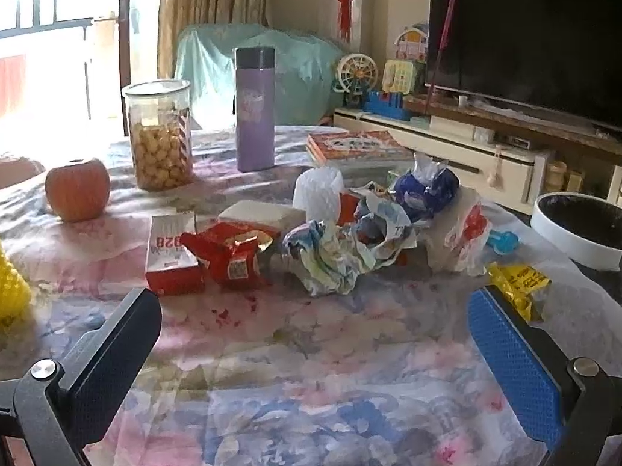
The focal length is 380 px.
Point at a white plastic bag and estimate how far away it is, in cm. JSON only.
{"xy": [455, 234], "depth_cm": 32.8}
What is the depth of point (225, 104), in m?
1.948
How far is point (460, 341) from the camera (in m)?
0.256
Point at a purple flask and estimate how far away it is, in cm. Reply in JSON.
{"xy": [253, 107], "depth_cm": 54.5}
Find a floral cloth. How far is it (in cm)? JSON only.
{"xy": [311, 420], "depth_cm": 19.5}
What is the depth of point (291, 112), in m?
1.901
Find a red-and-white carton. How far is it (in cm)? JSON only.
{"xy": [170, 252], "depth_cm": 31.2}
